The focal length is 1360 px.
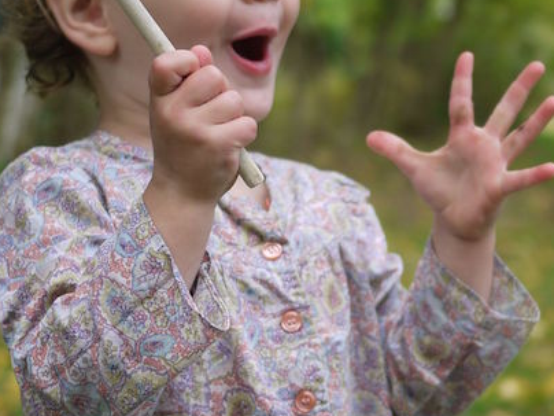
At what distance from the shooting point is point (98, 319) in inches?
54.8

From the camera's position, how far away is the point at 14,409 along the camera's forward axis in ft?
16.8

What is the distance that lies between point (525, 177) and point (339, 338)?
1.06ft

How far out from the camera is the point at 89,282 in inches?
55.4

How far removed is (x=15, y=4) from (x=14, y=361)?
626 millimetres

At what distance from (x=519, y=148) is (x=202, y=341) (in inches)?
20.9

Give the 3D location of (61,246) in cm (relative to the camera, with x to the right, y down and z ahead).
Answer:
(-25, 4, 158)

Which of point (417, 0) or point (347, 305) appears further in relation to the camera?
point (417, 0)

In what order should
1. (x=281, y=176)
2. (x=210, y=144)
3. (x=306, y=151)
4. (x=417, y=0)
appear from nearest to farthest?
(x=210, y=144) → (x=281, y=176) → (x=306, y=151) → (x=417, y=0)

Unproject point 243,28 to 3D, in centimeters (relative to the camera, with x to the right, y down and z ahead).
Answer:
(-4, -22, 169)

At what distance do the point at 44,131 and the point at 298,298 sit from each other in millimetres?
8976

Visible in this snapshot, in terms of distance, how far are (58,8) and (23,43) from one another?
242mm

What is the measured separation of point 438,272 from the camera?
5.81 feet

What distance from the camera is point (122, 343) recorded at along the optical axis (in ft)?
4.52

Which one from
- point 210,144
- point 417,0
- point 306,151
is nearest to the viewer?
point 210,144

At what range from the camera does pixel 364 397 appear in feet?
6.08

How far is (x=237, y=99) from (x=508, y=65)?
1939cm

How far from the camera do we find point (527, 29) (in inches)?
821

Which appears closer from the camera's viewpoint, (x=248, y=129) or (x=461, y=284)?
(x=248, y=129)

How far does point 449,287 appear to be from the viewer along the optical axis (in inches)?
69.5

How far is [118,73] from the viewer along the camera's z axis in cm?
179

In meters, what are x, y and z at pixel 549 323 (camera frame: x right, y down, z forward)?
(1.41, 0.60, 6.96)
